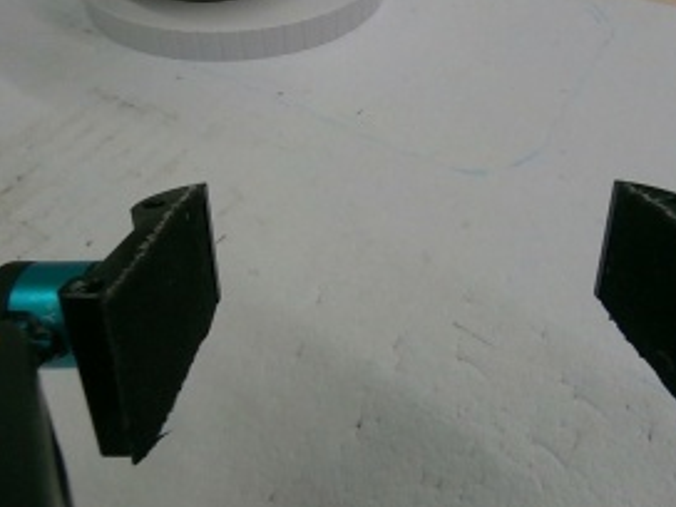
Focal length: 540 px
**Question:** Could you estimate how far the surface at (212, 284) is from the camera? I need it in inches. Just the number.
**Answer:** 4.8

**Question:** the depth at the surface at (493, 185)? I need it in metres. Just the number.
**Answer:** 0.202

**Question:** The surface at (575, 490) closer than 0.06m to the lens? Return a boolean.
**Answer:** False

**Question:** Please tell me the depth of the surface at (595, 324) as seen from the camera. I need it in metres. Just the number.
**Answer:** 0.161

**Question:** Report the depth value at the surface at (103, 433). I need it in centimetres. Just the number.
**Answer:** 8.1

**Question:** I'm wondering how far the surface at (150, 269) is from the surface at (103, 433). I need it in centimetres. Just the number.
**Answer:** 2.5

